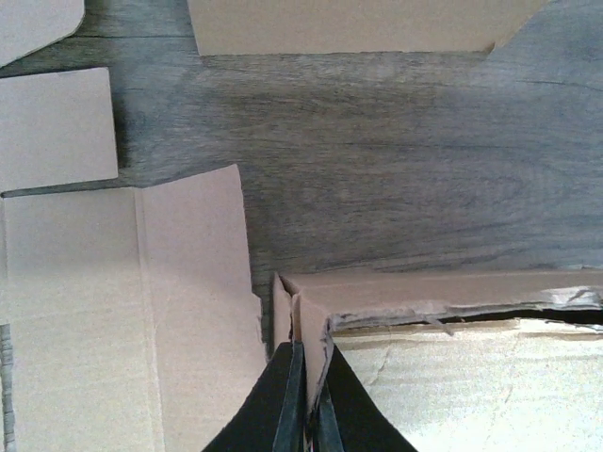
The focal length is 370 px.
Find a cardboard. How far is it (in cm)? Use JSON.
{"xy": [236, 27], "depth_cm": 18.3}
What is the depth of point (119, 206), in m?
0.185
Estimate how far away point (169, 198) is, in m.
0.181
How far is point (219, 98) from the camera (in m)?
0.202
